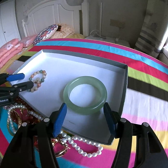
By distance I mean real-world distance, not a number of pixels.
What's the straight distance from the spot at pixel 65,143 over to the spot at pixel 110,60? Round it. About 0.20 m, straight-line.
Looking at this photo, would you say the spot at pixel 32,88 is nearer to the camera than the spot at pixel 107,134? no
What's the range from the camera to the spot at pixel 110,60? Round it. Its depth is about 0.19 m.
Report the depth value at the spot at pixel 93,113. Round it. It's 0.13 m away.
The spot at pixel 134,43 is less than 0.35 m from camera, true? no
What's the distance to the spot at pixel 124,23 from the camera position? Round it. The camera is 0.63 m from the spot at pixel 124,23.
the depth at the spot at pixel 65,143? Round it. 0.10 m, roughly.
